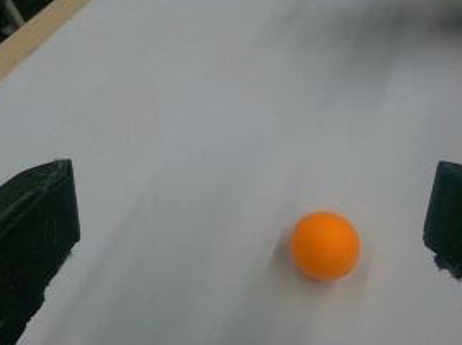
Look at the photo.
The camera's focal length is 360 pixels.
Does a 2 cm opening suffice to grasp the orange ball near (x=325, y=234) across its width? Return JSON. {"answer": false}
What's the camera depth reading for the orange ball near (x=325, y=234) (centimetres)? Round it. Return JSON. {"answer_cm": 20}
